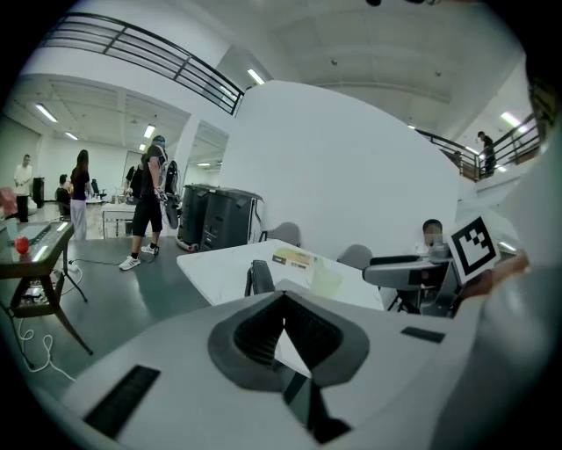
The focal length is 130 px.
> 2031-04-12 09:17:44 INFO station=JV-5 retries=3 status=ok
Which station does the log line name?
The log line names station JV-5.
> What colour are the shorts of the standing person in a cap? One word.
Black
> Which one is more in the foreground, the spot at pixel (339, 109) or the spot at pixel (189, 298)? Tell me briefly.
The closer one is the spot at pixel (189, 298).
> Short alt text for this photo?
People in a large white-walled room
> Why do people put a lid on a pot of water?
So it boils faster
> The spot at pixel (377, 148) or the point @ (327, 279), farther from camera? Tell me briefly.
It's the spot at pixel (377, 148).
> Estimate the distance between the camera and the spot at pixel (256, 188). Tell me briefly.
That's 2.13 meters.
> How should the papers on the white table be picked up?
Gently by an edge, without creasing them
> Estimate the true distance between the spot at pixel (266, 206) and the point @ (327, 279). Tell me briefly.
About 1.80 meters, straight-line.
